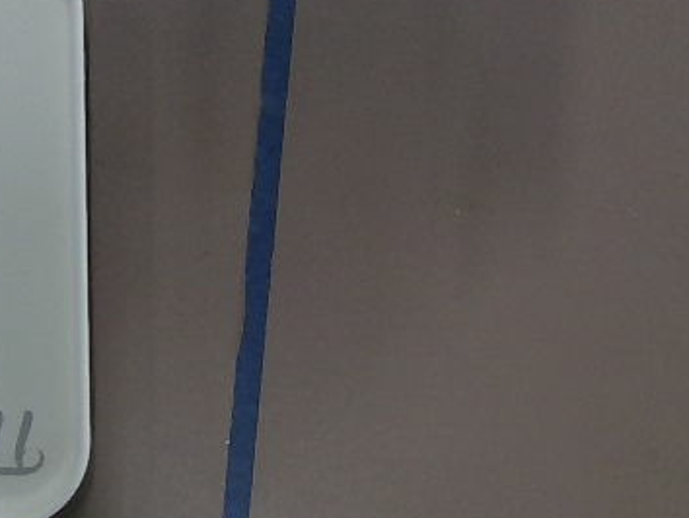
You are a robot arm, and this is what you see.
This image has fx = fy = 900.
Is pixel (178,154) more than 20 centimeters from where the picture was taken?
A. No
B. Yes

B

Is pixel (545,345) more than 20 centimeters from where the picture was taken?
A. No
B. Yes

B

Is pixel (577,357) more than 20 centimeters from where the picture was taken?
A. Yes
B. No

A

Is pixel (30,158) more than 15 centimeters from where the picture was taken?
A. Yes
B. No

A

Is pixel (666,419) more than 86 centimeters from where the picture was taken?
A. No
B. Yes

A

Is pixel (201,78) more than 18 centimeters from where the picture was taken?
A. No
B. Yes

B

